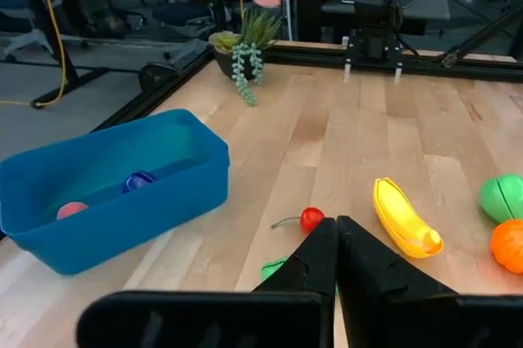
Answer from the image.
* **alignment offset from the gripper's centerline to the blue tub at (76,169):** 262mm to the left and 53mm down
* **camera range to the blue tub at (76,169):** 339mm
